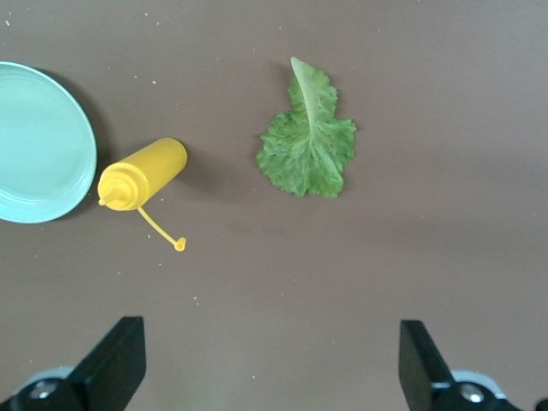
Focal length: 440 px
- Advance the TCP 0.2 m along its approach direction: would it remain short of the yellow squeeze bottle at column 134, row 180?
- yep
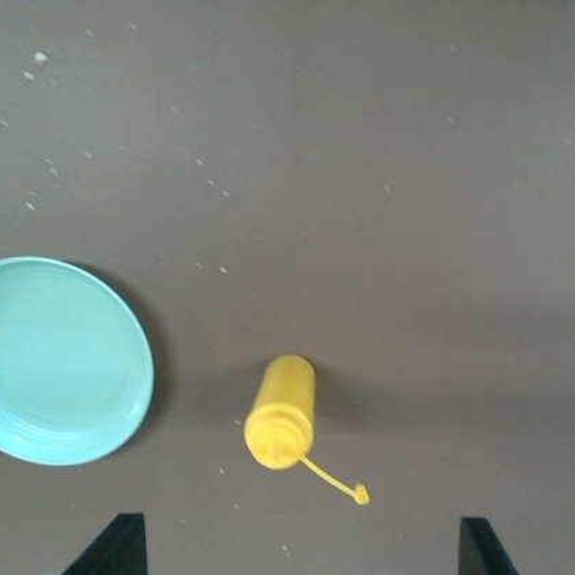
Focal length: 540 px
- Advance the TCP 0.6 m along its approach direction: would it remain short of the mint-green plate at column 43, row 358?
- nope
